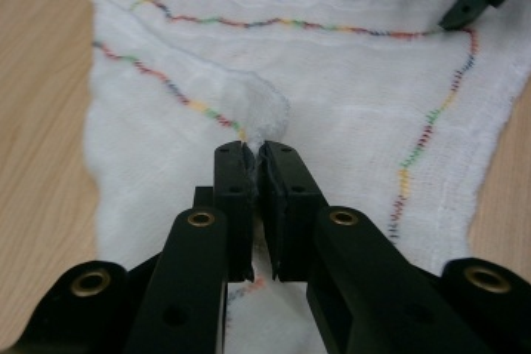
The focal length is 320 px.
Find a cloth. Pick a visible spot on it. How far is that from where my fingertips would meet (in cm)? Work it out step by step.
Where the fingertips would meet: at (259, 183), depth ≈ 11.2 cm
Cloth: at (337, 77), depth ≈ 17.6 cm
Forward = object depth − fingertip depth = 17.6 − 11.2 = 6.4 cm
Right of the fingertips ≈ 4.9 cm
Down from the fingertips ≈ -5.7 cm
Straight-line distance = √(forward² + right² + down²) = √(6.4² + 4.9² + (-5.7)²) = 9.9 cm
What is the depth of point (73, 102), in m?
0.202
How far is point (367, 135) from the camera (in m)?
0.159
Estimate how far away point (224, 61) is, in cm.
19.0
